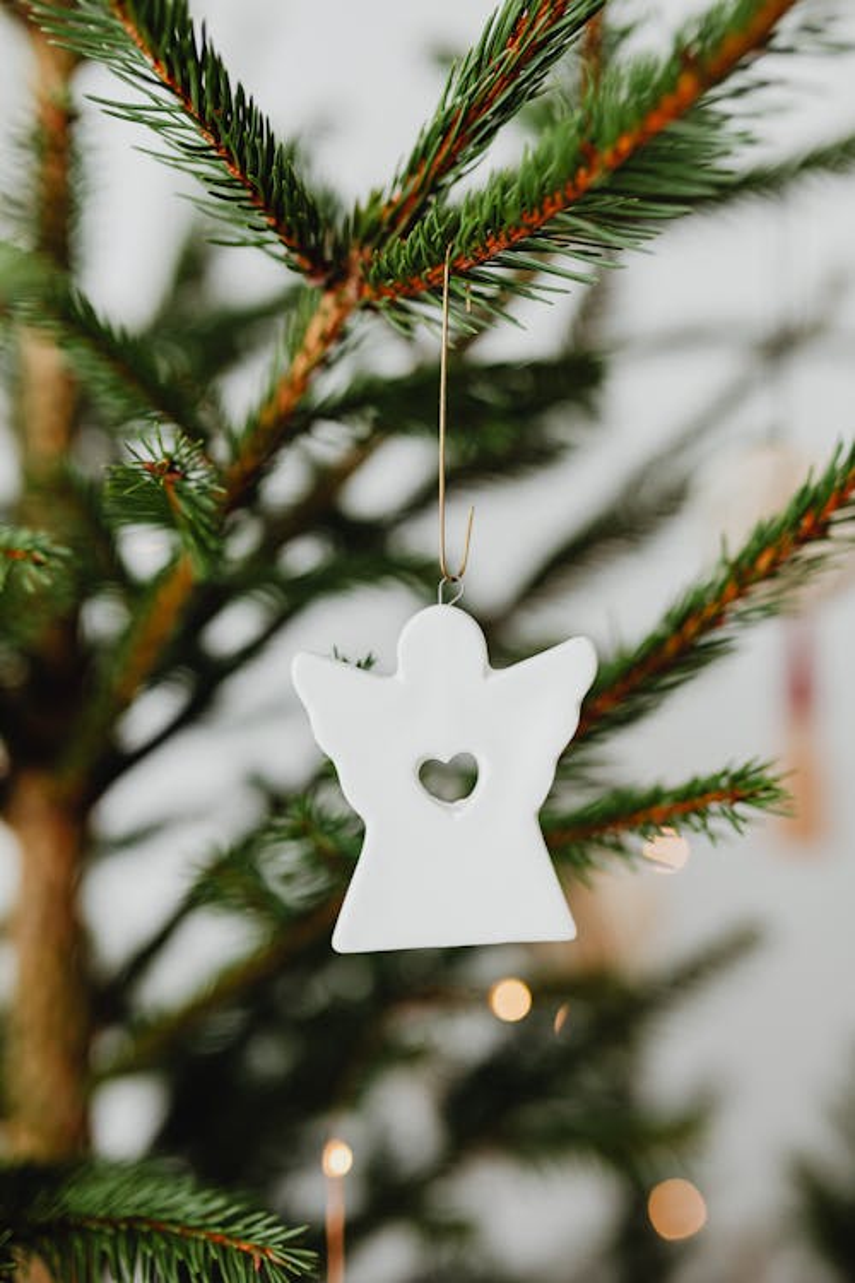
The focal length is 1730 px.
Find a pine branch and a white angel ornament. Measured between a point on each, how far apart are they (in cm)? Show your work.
Pine branch: pixel (182, 570), depth ≈ 34.3 cm
White angel ornament: pixel (426, 832), depth ≈ 32.0 cm
Difference across the image ≈ 6.9 cm
Depth difference = 34.3 - 32.0 = 2.3 cm
Total distance = sqrt(difference across the image^2 + depth difference^2) = sqrt(6.9^2 + 2.3^2) = 7.3 cm
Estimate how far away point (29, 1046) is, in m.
0.43
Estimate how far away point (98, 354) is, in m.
0.32
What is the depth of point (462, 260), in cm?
28.2
